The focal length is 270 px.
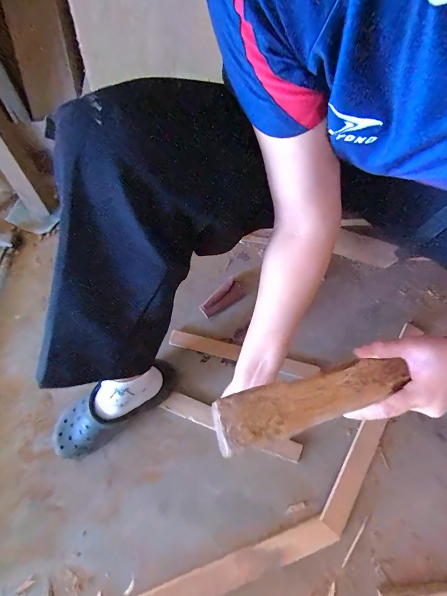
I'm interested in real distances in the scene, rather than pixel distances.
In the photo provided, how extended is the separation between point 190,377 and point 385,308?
1.529 feet

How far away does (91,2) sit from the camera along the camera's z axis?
39.1 cm

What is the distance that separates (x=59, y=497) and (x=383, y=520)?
2.000 feet

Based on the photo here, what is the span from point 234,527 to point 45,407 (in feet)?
1.436

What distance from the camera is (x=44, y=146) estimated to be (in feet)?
2.049

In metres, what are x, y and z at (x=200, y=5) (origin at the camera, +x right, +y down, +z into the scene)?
(-0.039, -0.494, 0.459)

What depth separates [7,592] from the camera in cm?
46.4

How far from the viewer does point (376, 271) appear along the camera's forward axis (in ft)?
2.066

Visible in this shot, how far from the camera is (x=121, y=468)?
51.6 cm

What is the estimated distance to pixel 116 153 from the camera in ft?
0.823

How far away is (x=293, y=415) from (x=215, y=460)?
0.341 m

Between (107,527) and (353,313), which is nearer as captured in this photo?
(107,527)

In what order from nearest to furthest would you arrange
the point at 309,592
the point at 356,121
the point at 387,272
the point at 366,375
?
the point at 356,121 < the point at 366,375 < the point at 309,592 < the point at 387,272

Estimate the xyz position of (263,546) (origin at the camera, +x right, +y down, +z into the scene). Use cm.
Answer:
(7.0, 43.9, 48.0)

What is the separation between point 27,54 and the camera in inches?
22.97

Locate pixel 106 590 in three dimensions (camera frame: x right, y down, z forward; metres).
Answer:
(-0.200, 0.501, 0.465)

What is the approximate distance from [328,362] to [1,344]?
72.2cm

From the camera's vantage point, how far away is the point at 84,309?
0.313 meters

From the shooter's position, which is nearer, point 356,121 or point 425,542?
point 356,121

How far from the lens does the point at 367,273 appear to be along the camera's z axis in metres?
0.633

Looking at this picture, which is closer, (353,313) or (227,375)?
(227,375)

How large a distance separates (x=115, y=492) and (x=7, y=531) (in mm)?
198

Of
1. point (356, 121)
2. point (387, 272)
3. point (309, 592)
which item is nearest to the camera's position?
point (356, 121)
